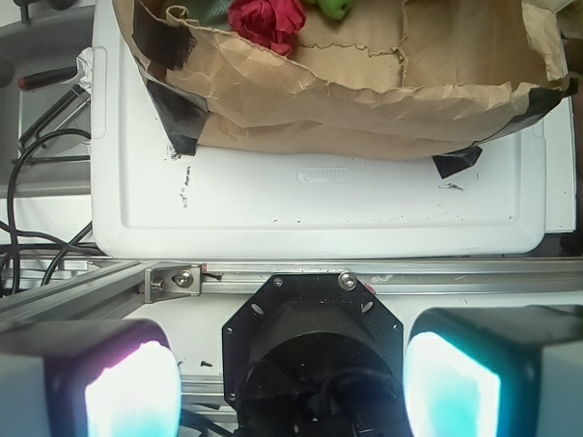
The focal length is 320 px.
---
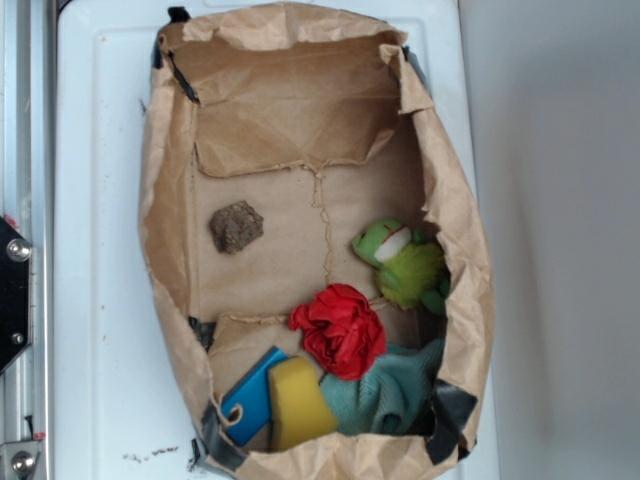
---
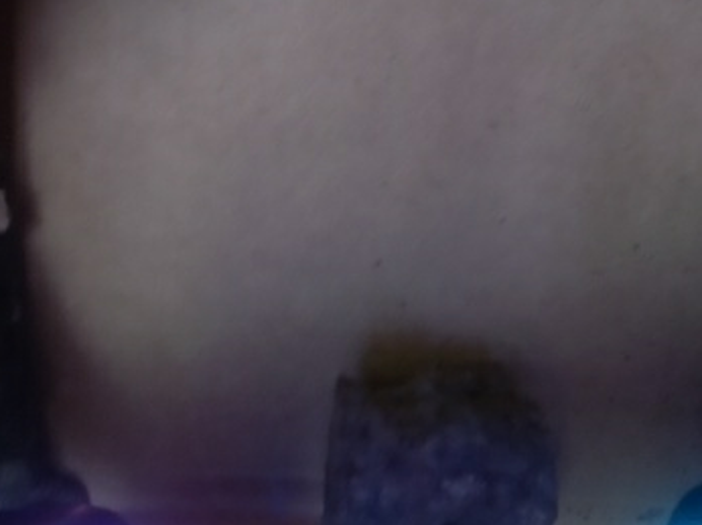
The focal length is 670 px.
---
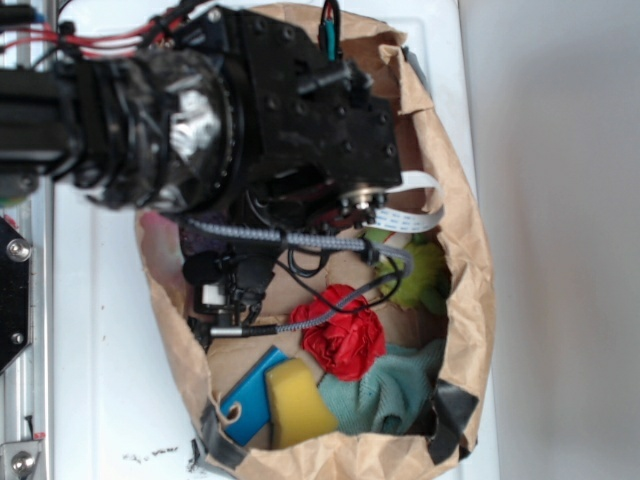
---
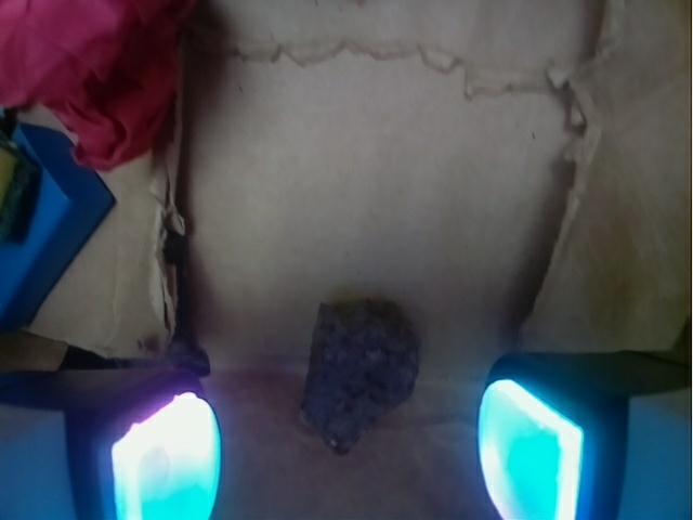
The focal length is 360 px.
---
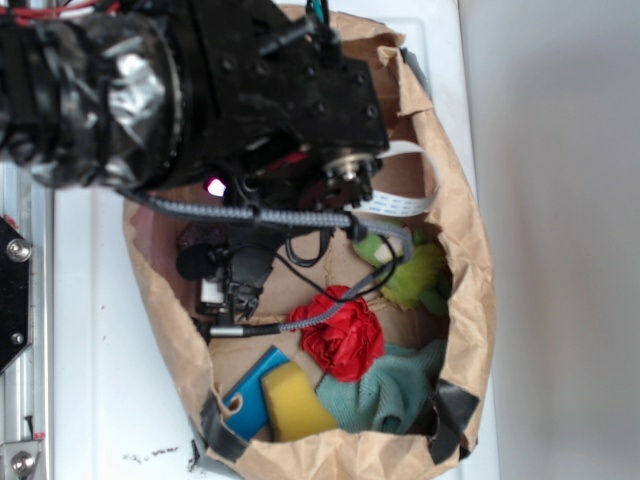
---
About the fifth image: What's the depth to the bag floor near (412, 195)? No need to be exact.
4 inches
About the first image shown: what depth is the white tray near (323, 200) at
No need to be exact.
11 inches
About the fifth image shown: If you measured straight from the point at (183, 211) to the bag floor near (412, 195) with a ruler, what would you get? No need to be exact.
3 inches
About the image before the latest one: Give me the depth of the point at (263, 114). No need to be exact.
4 inches
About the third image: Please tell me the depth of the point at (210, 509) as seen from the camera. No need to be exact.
4 inches
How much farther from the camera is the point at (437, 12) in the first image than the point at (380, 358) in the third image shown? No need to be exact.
7 inches
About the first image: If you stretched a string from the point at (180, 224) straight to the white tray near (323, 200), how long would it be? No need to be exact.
5 inches
